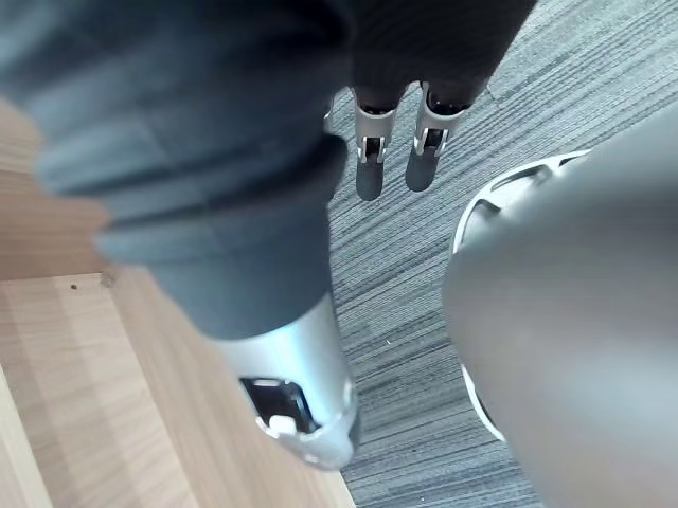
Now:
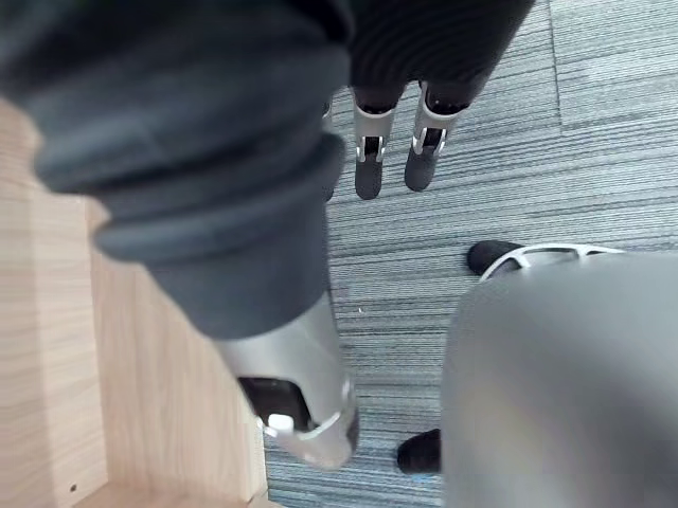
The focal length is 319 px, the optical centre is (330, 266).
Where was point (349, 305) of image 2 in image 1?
[372, 343]
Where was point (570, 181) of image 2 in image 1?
[527, 147]
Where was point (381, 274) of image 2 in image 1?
[393, 301]
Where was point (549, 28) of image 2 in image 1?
hidden
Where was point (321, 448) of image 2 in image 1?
on the gripper
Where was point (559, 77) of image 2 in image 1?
hidden
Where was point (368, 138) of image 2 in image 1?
on the gripper
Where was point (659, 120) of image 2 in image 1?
[586, 53]
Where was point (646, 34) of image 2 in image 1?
out of view
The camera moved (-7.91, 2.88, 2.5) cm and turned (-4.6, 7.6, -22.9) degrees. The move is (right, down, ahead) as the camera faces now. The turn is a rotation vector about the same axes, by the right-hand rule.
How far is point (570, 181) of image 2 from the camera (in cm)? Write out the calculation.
In image 1: (527, 147)
Lens distortion: small
Corrected for the turn = (527, 147) rotated by (4.6, -7.6, 22.9) degrees = (510, 203)
Disparity in x = 510 − 570 = -60 px
Pixels from centre = 510 − 330 = 180 px
Depth = (focal length × move right − pixels from centre × move ahead) / disparity = (319 × (-7.91) − 180 × 2.5) / (-60) = (-2523.29 − 450) / (-60) = -2973.29 / (-60) = 49.6 cm
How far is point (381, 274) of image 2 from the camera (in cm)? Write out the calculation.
In image 1: (393, 301)
Lens distortion: small
Corrected for the turn = (393, 301) rotated by (4.6, -7.6, 22.9) degrees = (338, 289)
Disparity in x = 338 − 381 = -43 px
Pixels from centre = 338 − 330 = 8 px
Depth = (focal length × move right − pixels from centre × move ahead) / disparity = (319 × (-7.91) − 8 × 2.5) / (-43) = (-2523.29 − 20) / (-43) = -2543.29 / (-43) = 59.1 cm
